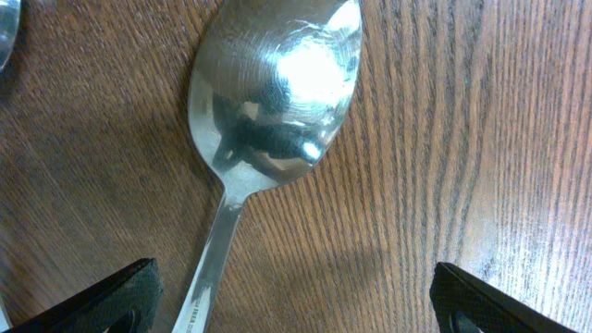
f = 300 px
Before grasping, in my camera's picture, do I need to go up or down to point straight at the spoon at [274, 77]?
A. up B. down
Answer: A
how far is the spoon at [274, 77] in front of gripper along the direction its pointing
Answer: 1.5 centimetres
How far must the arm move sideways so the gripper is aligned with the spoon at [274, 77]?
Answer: 0.5 centimetres left
